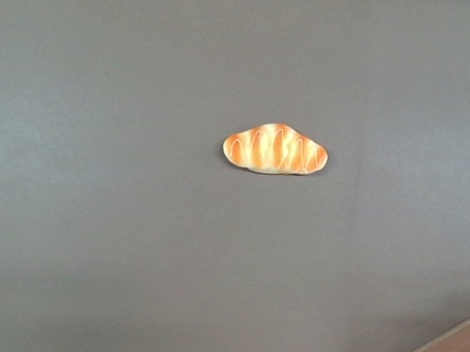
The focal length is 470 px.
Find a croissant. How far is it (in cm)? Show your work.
Pixel: (272, 148)
Opposite edges: (223, 146), (325, 150)
Span in the image = √((325 − 223)² + (150 − 146)²) = 102 px
True span ≈ 13.5 cm
Distance = focal length × true span / span in the image = 470 × 13.5 / 102 = 62.2 cm
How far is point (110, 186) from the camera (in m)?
0.627
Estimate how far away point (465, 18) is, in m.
0.615
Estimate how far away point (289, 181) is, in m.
0.631
